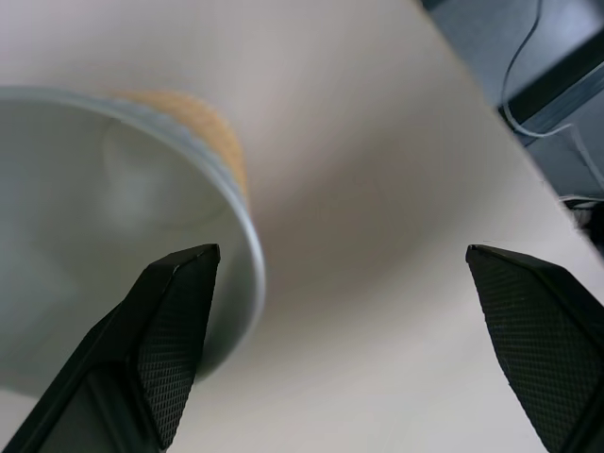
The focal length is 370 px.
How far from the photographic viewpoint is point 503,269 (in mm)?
85

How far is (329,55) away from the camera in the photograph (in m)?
0.175

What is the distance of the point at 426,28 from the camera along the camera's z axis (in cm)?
17.6

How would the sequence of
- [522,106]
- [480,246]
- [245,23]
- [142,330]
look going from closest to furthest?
[142,330]
[480,246]
[245,23]
[522,106]

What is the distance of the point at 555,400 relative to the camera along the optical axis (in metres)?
0.067

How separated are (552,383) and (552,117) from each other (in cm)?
106.8

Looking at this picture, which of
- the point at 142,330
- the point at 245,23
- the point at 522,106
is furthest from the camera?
the point at 522,106

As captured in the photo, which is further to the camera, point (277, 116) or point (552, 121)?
point (552, 121)

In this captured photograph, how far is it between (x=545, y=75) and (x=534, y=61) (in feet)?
0.144

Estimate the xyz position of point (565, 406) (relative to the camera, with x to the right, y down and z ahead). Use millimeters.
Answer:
(46, 31, 64)

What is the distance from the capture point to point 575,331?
6.1 cm

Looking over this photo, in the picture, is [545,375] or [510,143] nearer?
[545,375]

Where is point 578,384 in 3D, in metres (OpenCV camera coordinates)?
(0.046, 0.026, 0.061)

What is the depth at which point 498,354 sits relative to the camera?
0.088m

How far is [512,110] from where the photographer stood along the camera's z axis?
90.9cm

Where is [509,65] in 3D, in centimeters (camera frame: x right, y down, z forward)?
(49.6, -39.2, 88.3)

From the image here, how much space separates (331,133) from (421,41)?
0.199 feet

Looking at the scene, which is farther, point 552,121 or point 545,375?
point 552,121

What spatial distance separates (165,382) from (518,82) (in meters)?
1.063

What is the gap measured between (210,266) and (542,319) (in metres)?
0.072

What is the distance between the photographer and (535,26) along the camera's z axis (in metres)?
0.862

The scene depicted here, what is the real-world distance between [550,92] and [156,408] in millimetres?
1109

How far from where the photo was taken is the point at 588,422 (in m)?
0.062
